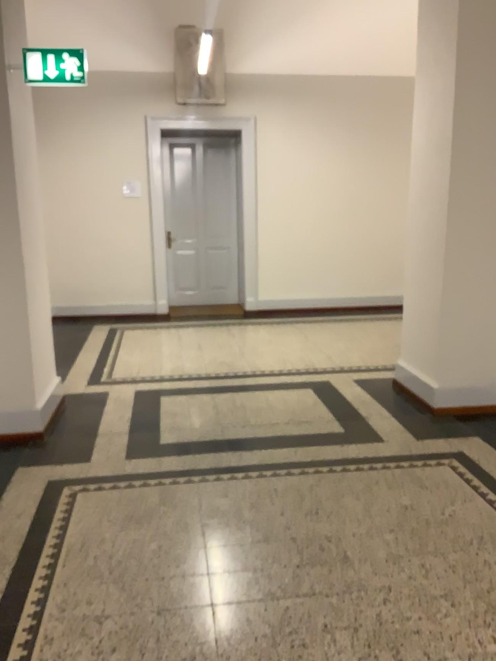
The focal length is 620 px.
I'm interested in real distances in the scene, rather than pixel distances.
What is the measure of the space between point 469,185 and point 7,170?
2885 millimetres

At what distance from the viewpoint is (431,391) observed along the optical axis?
170 inches

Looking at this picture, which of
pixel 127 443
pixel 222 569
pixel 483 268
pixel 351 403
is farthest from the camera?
pixel 351 403

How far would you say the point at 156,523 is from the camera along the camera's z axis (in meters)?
2.89

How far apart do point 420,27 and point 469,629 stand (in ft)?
12.8

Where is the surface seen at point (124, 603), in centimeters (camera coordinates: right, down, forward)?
(-46, 103, 232)

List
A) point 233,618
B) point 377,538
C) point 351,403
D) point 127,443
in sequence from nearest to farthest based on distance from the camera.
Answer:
1. point 233,618
2. point 377,538
3. point 127,443
4. point 351,403

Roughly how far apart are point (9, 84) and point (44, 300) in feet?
4.44

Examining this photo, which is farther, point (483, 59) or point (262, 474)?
point (483, 59)

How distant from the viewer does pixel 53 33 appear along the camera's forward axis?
4430mm

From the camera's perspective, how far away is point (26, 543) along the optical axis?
273 cm

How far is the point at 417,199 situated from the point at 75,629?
11.4 ft

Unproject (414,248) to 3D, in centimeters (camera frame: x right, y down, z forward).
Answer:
(121, -60, 447)

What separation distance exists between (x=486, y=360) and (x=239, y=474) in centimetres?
201

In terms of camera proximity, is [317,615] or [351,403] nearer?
[317,615]

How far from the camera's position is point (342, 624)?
2.19 meters

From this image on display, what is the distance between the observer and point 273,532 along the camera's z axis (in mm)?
2806

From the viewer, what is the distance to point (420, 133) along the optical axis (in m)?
4.35

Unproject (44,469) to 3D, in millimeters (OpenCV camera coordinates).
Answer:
(-1147, 781, 3484)

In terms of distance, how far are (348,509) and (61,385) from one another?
2.50 meters

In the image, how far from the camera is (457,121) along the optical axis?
3.91 meters

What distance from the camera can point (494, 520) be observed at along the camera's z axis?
9.46ft
